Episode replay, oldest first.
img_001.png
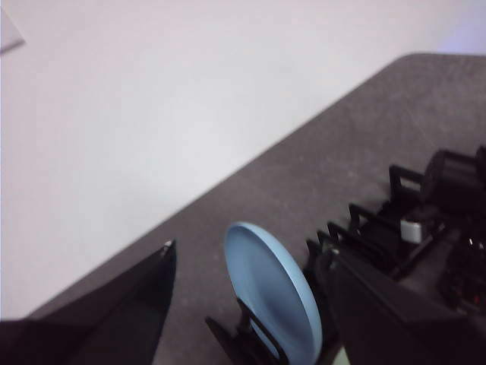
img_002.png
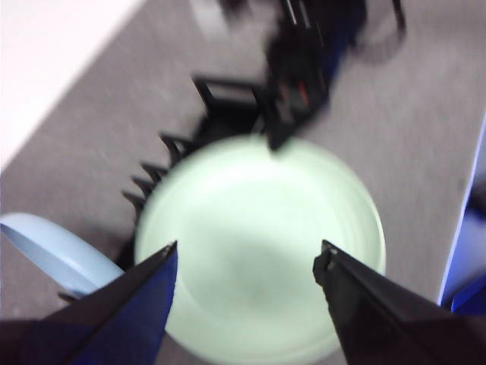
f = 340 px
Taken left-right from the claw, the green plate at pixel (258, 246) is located 0.009 m to the right.
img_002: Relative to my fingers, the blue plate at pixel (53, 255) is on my left.
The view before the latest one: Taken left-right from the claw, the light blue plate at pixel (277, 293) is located 0.039 m to the right.
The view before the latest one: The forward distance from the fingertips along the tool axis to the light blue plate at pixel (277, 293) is 0.271 m.
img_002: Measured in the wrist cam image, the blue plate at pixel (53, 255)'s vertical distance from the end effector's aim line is 0.084 m down.
